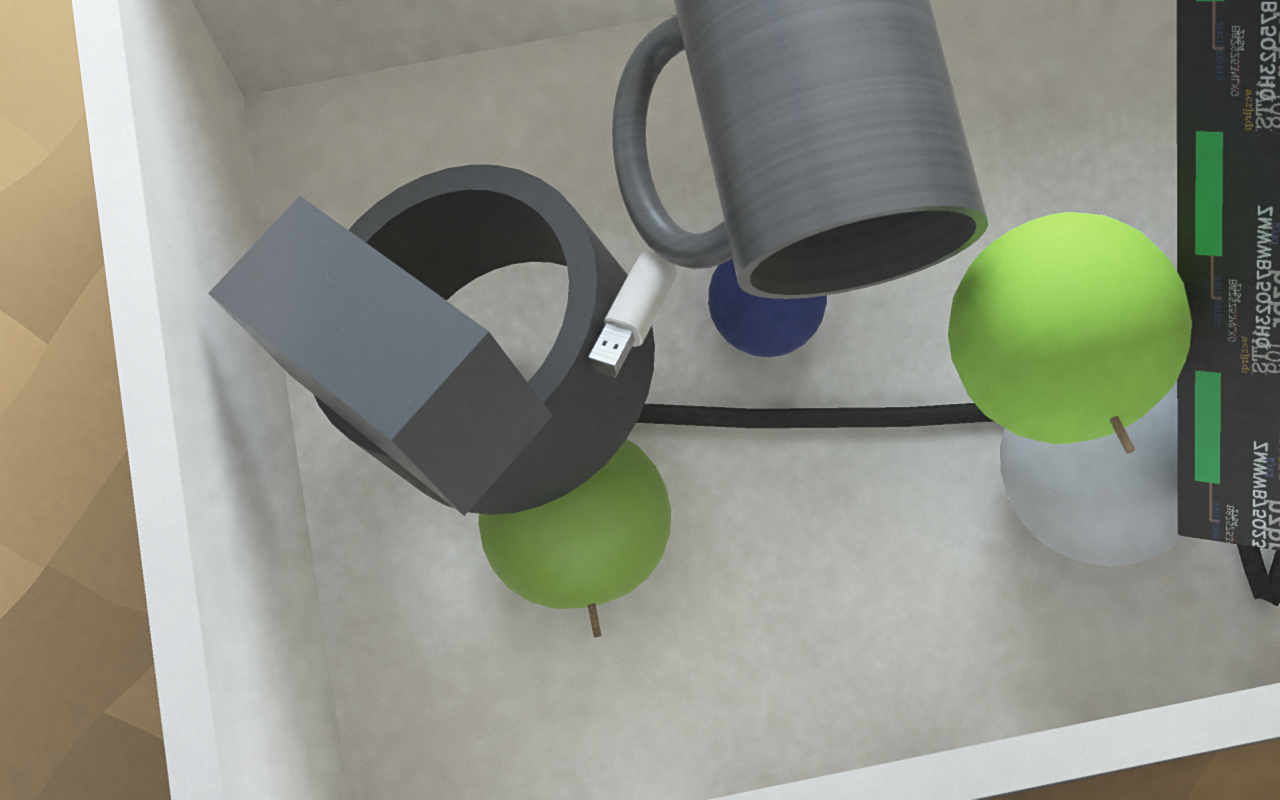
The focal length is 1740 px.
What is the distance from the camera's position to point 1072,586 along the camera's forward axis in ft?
1.871

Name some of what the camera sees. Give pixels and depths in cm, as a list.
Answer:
- mug [809,143]: 42.4 cm
- plug [633,311]: 48.2 cm

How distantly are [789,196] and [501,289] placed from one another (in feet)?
0.639

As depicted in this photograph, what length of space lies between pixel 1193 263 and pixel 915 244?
0.073 metres

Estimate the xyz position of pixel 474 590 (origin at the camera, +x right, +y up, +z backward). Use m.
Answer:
(-0.054, -0.063, -0.573)

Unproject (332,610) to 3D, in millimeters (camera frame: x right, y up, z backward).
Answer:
(-101, -69, -572)

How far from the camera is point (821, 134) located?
1.388 ft

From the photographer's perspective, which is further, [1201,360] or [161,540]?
[1201,360]

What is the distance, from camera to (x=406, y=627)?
570 mm

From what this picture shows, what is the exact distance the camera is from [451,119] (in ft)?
2.024

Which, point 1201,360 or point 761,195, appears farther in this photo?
point 1201,360

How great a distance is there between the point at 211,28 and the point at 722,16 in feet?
0.686

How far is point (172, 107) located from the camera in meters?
0.489

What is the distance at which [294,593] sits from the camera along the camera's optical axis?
53.1cm

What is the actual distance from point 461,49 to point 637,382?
6.78 inches

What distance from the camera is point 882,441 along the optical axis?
584mm

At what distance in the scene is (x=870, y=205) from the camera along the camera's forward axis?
418 mm

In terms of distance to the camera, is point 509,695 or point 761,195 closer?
point 761,195
